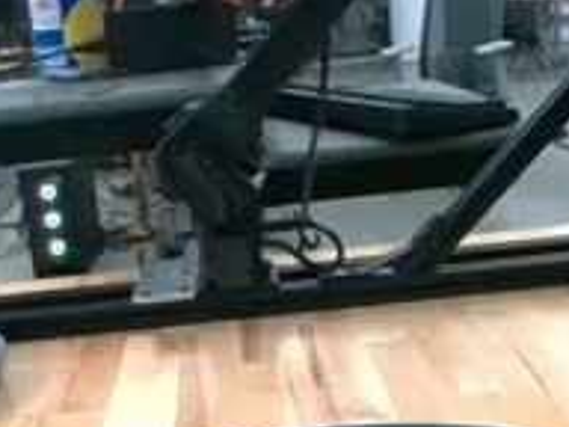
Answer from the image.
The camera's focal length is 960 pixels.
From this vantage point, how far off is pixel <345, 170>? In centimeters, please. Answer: 83.3 cm
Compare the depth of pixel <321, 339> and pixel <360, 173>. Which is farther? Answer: pixel <360, 173>
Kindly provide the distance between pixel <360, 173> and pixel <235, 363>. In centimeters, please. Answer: 23.6 cm
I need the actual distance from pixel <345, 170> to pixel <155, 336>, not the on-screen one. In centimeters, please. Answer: 22.2 cm
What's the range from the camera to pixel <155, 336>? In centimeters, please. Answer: 73.5 cm
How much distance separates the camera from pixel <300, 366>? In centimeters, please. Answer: 65.5 cm
